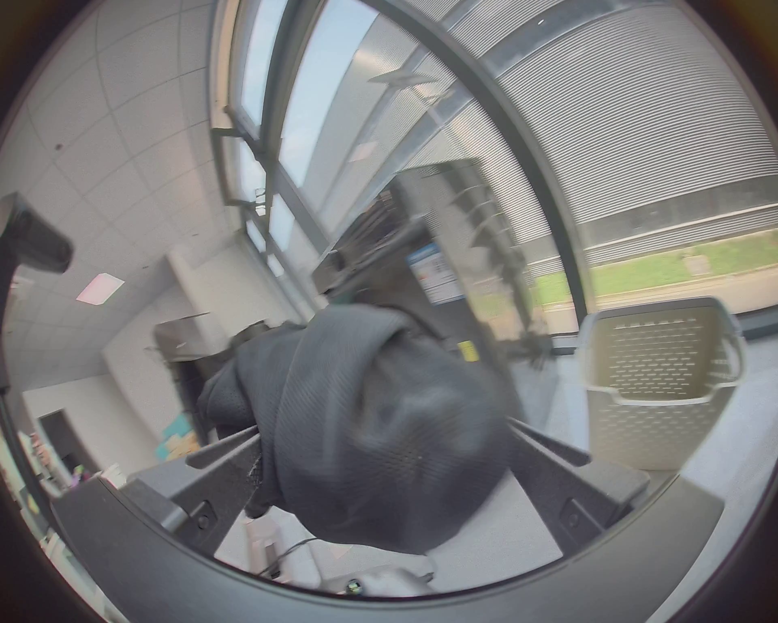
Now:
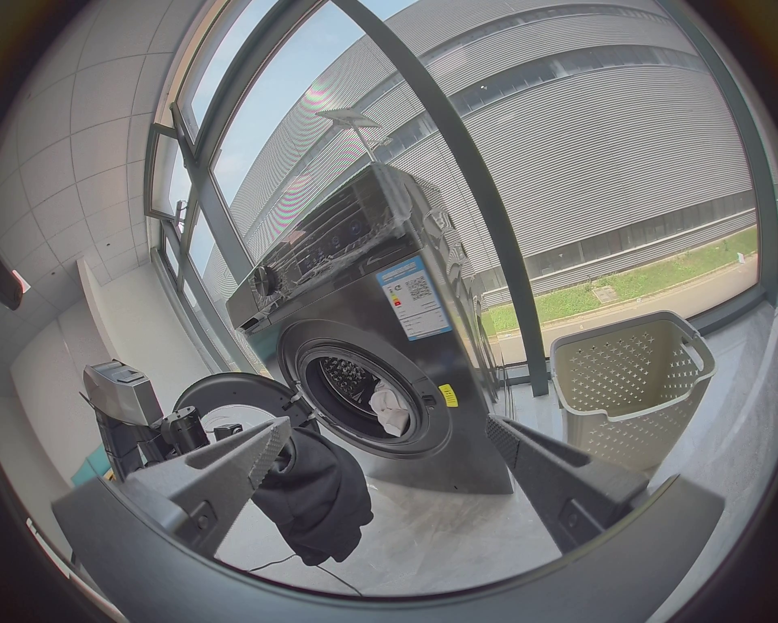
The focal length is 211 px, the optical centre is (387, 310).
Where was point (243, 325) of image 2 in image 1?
[324, 292]
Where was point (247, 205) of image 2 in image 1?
[318, 180]
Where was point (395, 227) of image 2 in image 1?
[414, 223]
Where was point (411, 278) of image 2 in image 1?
[432, 258]
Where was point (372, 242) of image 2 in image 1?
[401, 234]
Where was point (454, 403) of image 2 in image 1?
[473, 358]
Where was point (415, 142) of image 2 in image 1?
[458, 113]
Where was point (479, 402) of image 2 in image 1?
[494, 359]
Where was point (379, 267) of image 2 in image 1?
[407, 251]
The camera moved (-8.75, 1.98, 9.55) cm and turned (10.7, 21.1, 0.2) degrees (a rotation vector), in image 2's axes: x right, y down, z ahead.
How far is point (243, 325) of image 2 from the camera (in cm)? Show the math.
In image 1: (324, 292)
Lens distortion: too large to triangulate
Depth ≈ 50.3 cm
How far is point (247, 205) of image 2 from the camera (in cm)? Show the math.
In image 1: (318, 180)
Lens distortion: too large to triangulate
Depth ≈ 113.8 cm
